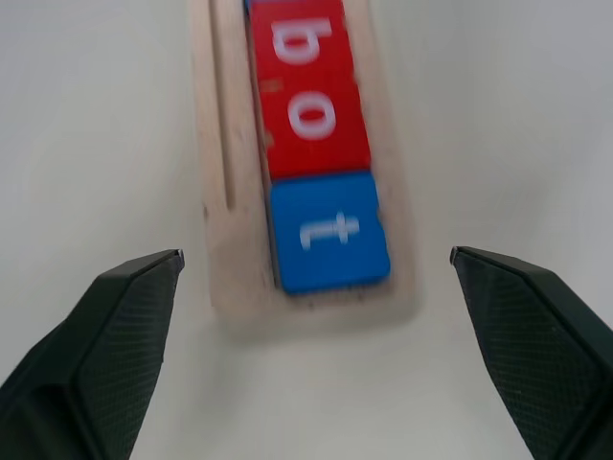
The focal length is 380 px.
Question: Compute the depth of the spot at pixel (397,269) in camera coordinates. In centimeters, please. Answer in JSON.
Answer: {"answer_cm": 11.8}

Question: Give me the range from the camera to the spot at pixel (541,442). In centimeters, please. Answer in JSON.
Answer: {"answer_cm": 6.7}

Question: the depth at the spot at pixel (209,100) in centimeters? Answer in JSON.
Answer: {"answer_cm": 11.9}

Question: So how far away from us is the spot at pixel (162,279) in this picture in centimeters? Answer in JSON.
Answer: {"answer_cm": 8.7}

